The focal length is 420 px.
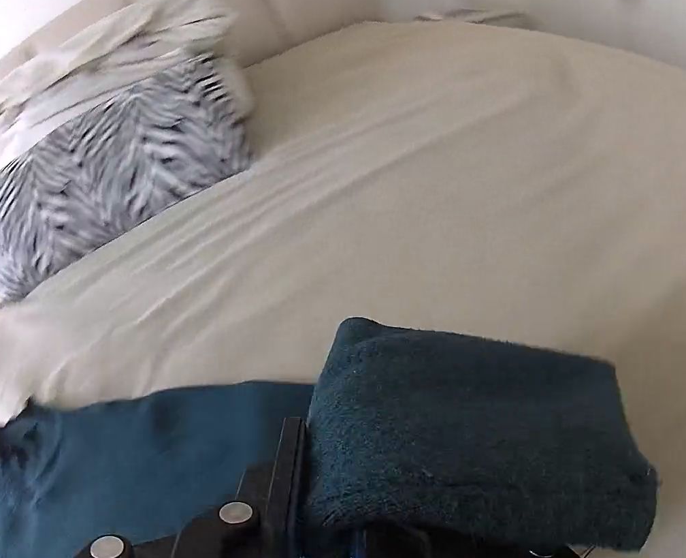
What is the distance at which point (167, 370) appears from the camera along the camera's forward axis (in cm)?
33.4

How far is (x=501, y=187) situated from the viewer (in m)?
0.365

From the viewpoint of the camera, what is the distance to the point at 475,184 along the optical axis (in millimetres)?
381

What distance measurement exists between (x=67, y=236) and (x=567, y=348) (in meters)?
0.707

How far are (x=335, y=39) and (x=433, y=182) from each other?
110.2cm

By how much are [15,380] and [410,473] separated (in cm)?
56.2

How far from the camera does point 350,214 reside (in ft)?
1.335

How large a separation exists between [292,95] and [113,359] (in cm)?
66.9

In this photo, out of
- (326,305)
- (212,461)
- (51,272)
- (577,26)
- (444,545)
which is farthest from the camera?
(577,26)

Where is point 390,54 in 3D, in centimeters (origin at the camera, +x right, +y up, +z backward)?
(11.1, 51.2, -85.9)

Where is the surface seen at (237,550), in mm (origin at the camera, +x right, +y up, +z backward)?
(-19, -50, -64)

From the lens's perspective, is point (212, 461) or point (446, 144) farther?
point (446, 144)

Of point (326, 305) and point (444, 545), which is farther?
point (326, 305)

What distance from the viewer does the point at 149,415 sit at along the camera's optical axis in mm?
286

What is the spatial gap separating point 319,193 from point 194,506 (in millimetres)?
344

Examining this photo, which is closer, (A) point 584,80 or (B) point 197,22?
(A) point 584,80

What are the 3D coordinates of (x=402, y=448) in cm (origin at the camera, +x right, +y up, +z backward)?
(1.2, -3.4, -7.9)

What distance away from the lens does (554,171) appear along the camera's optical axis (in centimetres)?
35.9

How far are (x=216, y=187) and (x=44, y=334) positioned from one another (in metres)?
0.329

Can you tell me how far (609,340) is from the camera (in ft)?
0.731

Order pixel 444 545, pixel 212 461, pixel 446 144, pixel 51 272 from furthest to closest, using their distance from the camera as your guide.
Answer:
pixel 51 272 → pixel 446 144 → pixel 212 461 → pixel 444 545

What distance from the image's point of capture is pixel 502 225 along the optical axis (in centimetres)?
32.8

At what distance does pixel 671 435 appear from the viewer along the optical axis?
16.3 cm
